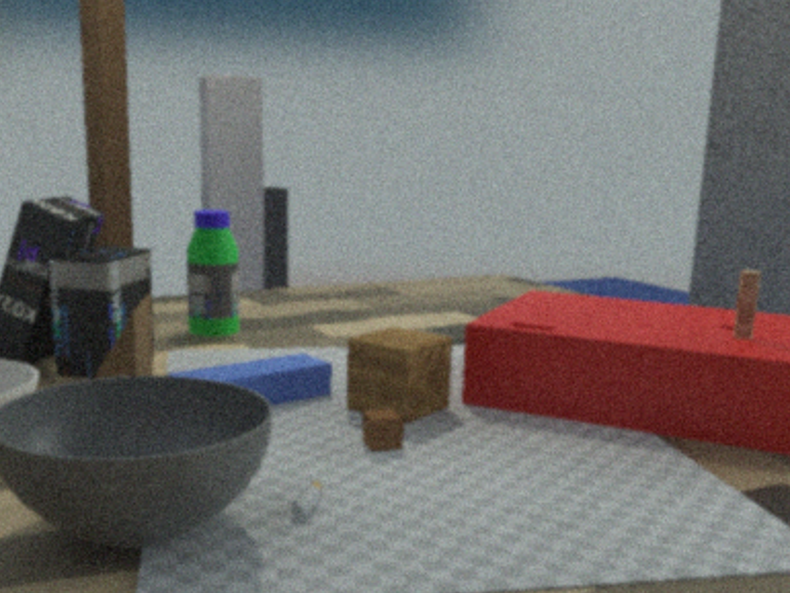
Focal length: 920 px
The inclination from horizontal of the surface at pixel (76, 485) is 80°.
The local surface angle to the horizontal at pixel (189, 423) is 65°.
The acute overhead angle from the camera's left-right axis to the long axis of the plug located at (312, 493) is 79°.
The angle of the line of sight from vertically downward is 80°.
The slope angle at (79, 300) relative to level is 90°.
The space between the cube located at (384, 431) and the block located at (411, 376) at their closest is 1.1 inches.
